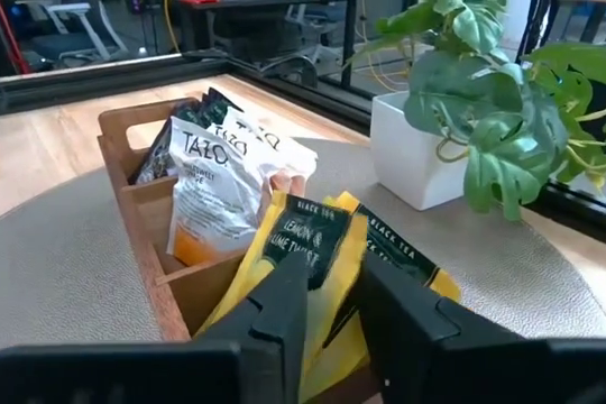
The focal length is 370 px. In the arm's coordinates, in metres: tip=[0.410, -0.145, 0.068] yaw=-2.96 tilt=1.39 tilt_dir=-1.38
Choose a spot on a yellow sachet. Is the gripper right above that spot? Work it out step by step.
Yellow sachet: at (331, 302)
Spot straight below the gripper: (336, 265)
Error right in the image ~ -0.003 m
Error up in the image ~ -0.014 m
Image right, in the arm's axes = (cos(yaw), sin(yaw)) = (cos(-2.96), sin(-2.96)) = (-0.984, -0.181)
Image up, in the arm's axes = (-sin(yaw), cos(yaw)) = (0.181, -0.984)
Move = error right * image right + error up * image up = -0.003 * (-0.984, -0.181) + (-0.014) * (0.181, -0.984) = (0.000, 0.014) m
New position = tip + move = (0.410, -0.145) + (0.000, 0.014) = (0.410, -0.131) m
Length of the move = sqrt(0.000**2 + 0.014**2) = 0.014 m
Lined up (within 0.02 m)? 0.014 < 0.02, so yes
